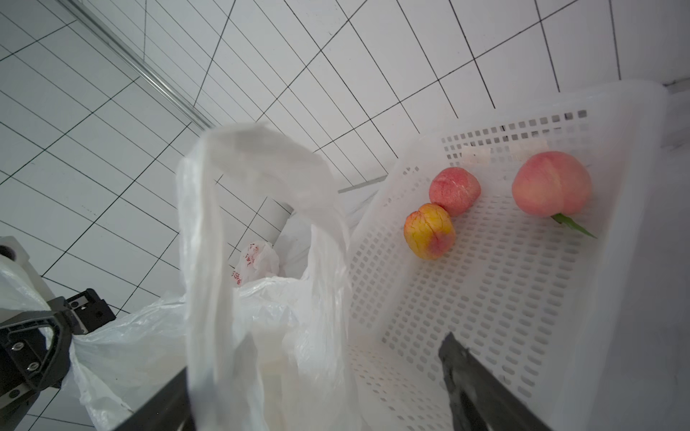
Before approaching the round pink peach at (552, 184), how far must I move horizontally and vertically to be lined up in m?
The move is 0.221 m right and 0.004 m up.

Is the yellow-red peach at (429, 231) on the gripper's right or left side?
The answer is right.

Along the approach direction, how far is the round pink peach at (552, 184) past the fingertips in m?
Roughly 0.174 m.

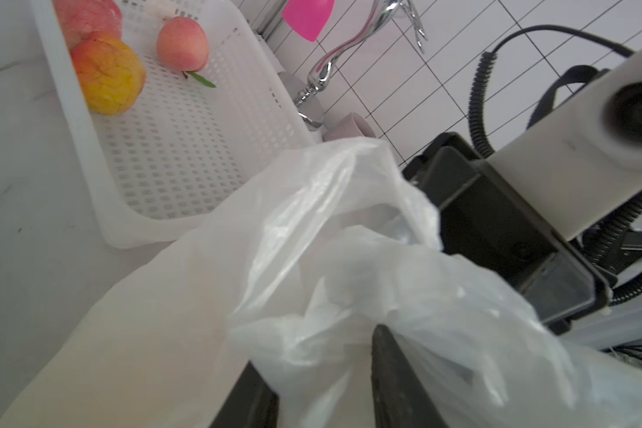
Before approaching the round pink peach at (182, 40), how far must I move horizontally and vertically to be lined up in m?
The move is 0.180 m left and 0.055 m up.

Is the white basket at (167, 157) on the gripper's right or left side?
The answer is left.

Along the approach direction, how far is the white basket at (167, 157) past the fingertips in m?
Roughly 0.250 m.

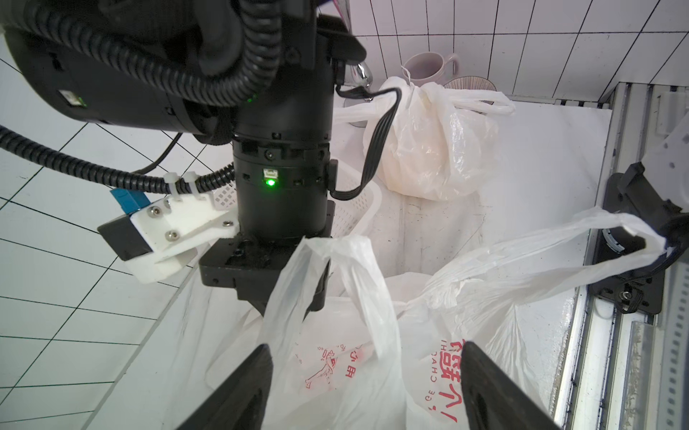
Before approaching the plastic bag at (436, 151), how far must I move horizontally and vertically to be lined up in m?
The move is 0.122 m right and 0.004 m up.

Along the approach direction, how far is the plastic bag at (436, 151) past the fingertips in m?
Roughly 0.306 m.

